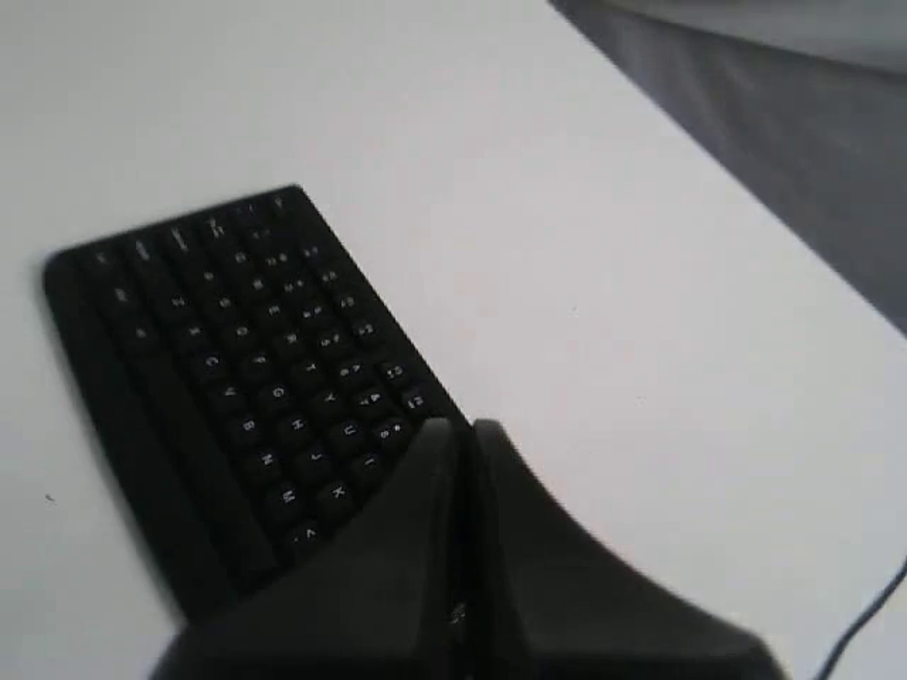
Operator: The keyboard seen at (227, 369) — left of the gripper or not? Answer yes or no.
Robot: Yes
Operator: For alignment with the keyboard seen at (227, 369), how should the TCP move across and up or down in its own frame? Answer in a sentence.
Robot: It's 10.7 cm left and 6.9 cm down.
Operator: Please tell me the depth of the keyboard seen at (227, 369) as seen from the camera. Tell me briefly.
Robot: Estimated at 33.5 cm.
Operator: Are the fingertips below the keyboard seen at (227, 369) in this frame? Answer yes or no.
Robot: Yes.
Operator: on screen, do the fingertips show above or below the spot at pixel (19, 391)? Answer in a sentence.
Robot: The fingertips appear below the spot at pixel (19, 391) in the camera image.
